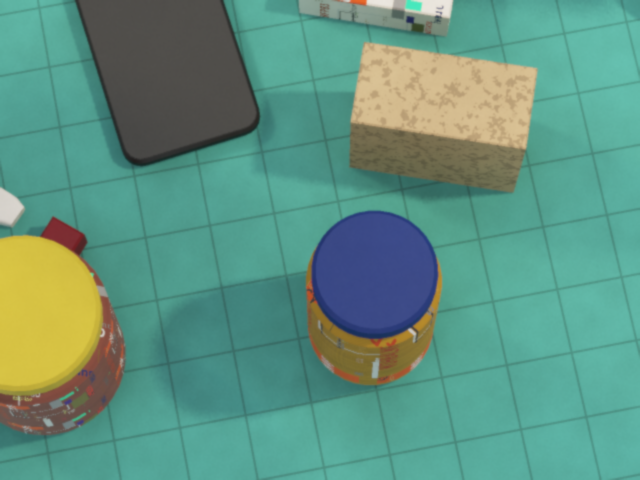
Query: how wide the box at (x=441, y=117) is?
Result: 8.4 cm.
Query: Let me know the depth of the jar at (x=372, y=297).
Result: 102.1 cm.
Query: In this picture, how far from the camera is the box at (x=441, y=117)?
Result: 108.3 cm.
